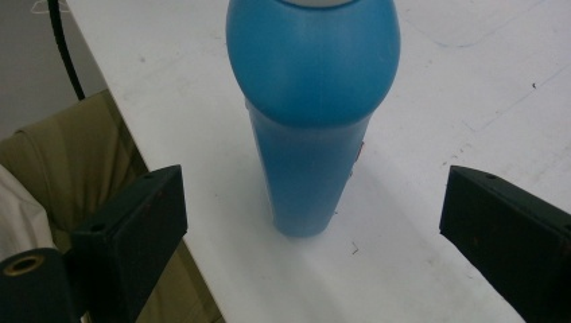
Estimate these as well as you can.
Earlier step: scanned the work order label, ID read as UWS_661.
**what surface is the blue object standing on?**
a scuffed white tabletop

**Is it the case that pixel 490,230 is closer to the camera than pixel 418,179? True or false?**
true

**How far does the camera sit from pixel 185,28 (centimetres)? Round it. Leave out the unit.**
31

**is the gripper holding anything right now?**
No, the jaws are open with clear gaps on both sides of the blue bottle.

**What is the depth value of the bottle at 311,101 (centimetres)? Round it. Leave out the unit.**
8

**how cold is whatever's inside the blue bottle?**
Can't tell the temperature of the contents from a photo.

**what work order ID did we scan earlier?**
The work order ID was UWS_661.

